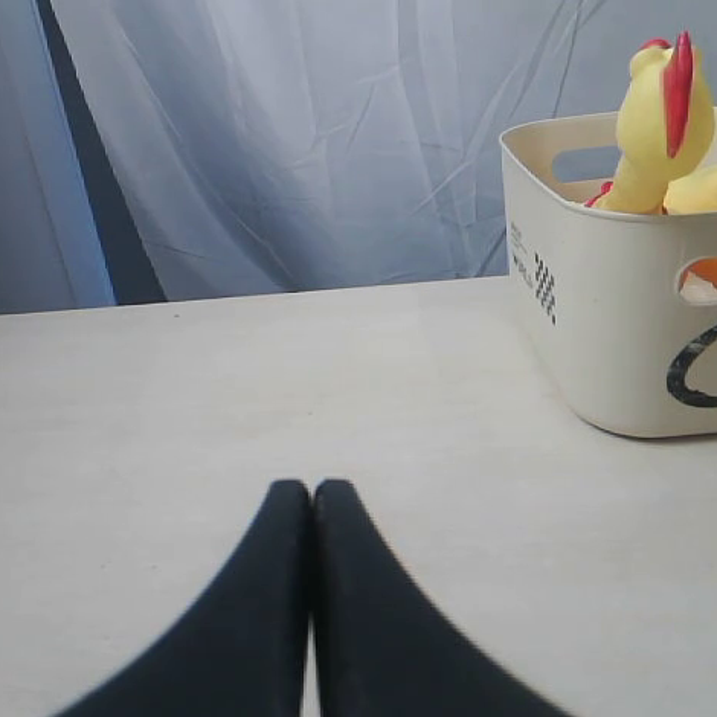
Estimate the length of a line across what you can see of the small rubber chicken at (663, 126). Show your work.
Actual span ≈ 3.8 cm
Opposite edges: (618, 113), (711, 141)
Apparent span = √((711 − 618)² + (141 − 113)²) = 97 px
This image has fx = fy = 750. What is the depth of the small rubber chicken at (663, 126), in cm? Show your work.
Depth = focal length × actual span / apparent span = 750 × 3.8 / 97 = 29.4 cm
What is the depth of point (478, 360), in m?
0.563
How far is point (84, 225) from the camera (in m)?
1.051
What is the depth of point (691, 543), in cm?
38.0
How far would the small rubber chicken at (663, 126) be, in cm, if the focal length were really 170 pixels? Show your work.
Depth = focal length × actual span / apparent span = 170 × 3.8 / 97 = 6.7 cm
